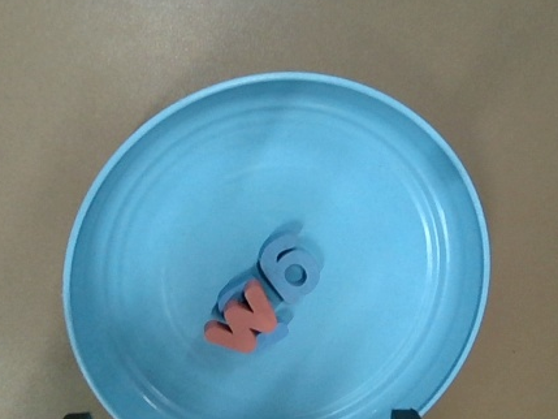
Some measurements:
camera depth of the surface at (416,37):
23.8 cm
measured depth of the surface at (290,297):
24.3 cm
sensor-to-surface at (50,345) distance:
24.0 cm
